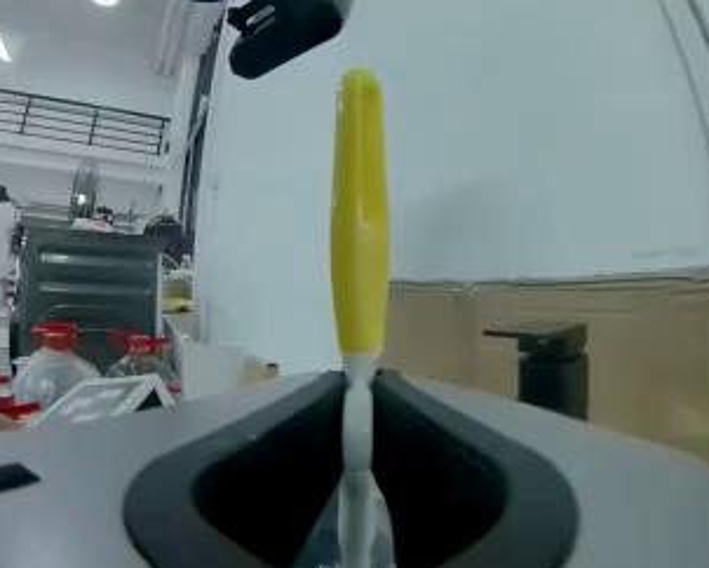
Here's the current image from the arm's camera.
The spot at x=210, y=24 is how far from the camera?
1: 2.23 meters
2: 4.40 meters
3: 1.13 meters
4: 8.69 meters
2

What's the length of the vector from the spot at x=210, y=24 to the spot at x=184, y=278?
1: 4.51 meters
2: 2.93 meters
1

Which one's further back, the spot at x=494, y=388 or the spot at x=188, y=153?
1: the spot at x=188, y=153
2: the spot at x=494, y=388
1

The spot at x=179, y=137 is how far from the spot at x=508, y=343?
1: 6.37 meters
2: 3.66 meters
1

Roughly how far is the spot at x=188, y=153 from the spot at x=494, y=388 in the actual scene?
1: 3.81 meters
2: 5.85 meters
2

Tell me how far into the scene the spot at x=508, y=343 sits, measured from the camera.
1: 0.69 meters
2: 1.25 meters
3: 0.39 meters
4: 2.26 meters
3

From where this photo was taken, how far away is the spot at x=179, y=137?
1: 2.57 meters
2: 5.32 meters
2

